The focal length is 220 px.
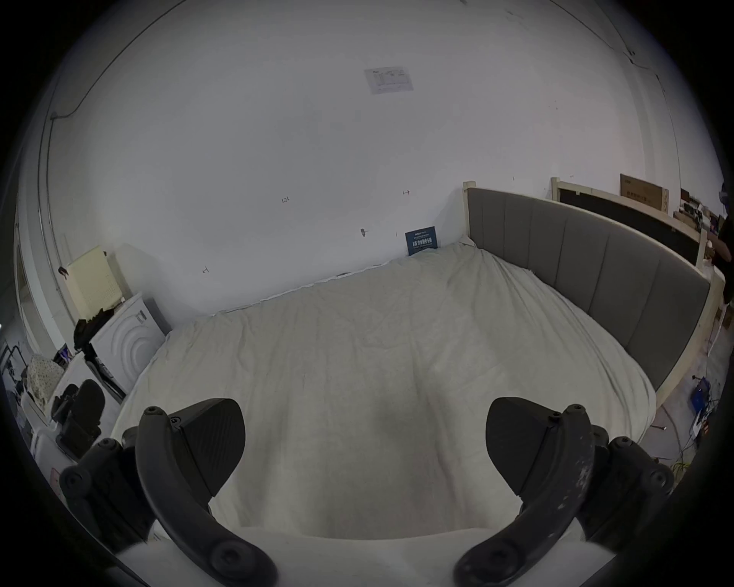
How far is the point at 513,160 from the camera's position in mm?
986

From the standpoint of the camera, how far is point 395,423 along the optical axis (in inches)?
16.00

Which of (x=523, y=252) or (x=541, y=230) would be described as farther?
(x=523, y=252)

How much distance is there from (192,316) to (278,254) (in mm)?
840

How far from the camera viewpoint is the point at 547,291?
0.543 m

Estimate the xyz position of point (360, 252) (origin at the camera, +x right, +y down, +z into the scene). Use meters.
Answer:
(-0.036, -0.226, 1.173)

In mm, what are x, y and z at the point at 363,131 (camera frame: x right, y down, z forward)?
(-19, -799, 873)

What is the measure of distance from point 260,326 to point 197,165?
951 mm

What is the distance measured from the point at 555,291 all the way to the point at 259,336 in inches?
42.55

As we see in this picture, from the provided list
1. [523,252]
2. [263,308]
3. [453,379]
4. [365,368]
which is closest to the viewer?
[453,379]

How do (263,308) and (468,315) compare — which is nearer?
(468,315)

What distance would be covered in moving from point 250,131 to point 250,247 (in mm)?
633

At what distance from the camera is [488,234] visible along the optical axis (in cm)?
88.8

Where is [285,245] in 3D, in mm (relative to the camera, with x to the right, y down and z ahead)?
(-439, -262, 1099)

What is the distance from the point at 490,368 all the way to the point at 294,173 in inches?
44.30

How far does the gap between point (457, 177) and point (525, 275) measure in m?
0.701

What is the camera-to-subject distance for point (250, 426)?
0.442 meters

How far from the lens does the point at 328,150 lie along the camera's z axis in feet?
2.952

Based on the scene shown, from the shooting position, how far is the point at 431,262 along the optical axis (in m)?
1.000

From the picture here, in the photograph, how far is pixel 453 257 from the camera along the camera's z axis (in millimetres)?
981

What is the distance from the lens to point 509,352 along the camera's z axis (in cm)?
46.2

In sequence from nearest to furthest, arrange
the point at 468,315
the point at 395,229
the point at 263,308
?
the point at 468,315, the point at 263,308, the point at 395,229
